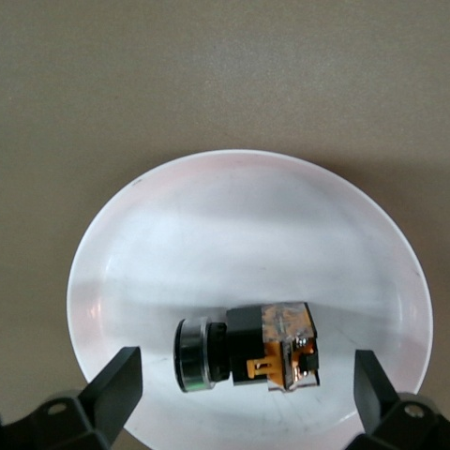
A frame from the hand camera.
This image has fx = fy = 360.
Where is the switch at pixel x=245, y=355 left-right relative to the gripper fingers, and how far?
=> left 0.3 centimetres
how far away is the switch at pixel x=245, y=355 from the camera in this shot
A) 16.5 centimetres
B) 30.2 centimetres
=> A
